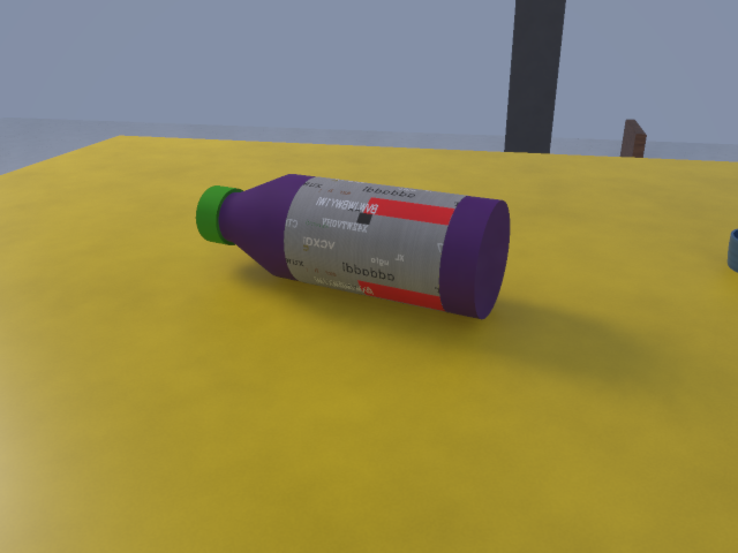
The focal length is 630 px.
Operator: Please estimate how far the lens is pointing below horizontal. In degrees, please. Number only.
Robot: 24
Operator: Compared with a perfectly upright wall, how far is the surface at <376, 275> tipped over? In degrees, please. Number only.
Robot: 12
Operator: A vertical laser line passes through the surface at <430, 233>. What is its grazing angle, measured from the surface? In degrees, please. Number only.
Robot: 38
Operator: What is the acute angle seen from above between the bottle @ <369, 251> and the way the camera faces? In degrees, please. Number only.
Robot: 63
